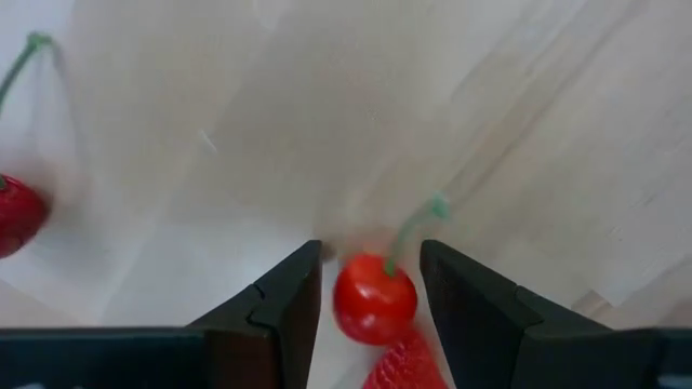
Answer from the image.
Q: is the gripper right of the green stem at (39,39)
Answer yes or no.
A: Yes
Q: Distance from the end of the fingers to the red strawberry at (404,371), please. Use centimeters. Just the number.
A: 4.2
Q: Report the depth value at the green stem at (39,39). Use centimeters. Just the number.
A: 8.4
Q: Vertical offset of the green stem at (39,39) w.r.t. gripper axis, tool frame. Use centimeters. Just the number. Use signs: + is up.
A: 6.3
